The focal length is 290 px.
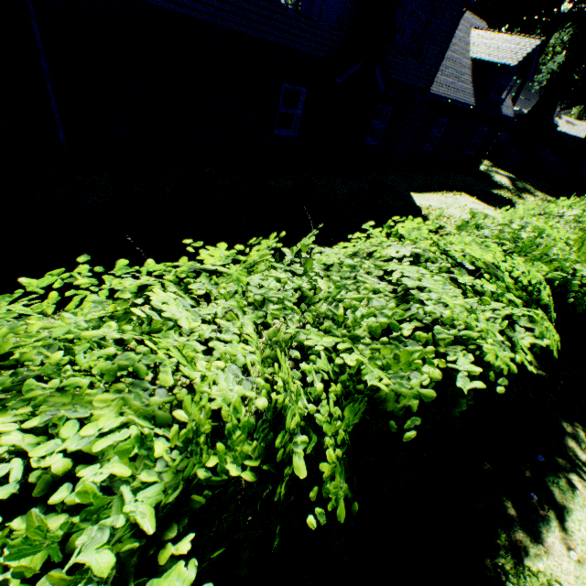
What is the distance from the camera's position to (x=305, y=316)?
2.44 m

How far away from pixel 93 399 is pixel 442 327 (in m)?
2.43

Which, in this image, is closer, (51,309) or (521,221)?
(51,309)

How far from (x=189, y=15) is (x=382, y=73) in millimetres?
6954

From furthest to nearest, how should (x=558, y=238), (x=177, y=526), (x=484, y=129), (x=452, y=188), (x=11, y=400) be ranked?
(x=484, y=129), (x=452, y=188), (x=558, y=238), (x=11, y=400), (x=177, y=526)

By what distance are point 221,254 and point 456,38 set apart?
2212 centimetres

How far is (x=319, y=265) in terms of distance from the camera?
3.25 metres

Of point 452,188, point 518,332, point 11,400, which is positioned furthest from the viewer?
point 452,188

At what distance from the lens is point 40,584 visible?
102 centimetres

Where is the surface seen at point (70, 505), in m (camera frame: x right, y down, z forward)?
(-0.96, 0.92, 1.26)

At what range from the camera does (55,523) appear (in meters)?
1.18

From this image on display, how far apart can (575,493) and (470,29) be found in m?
24.5

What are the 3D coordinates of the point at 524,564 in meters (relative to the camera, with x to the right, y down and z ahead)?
(2.58, 3.03, 3.27)

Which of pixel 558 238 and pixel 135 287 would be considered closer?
pixel 135 287

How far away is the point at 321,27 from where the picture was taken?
9.47m

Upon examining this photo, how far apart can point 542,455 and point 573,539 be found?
107 centimetres

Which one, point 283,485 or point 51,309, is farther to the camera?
point 51,309

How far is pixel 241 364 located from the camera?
70.9 inches

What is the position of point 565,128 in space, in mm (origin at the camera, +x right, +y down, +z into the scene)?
(49448, -29835, 53188)

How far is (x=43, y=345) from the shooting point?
1.56 metres

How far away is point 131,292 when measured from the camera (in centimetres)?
217

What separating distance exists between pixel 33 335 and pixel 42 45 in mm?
8274

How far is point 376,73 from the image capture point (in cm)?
1090
